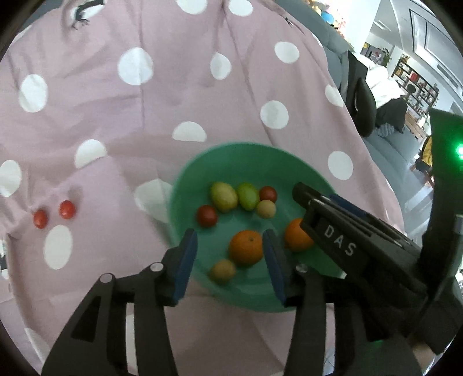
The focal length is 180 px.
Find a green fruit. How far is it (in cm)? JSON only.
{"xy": [224, 196], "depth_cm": 22.8}
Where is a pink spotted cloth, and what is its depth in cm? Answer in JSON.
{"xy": [106, 106], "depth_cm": 22.5}
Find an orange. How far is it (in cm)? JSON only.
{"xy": [245, 248], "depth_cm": 18.3}
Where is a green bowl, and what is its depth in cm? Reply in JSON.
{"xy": [257, 165], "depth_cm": 25.4}
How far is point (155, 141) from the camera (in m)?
0.308
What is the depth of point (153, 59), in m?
0.225
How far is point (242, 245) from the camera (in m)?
0.185
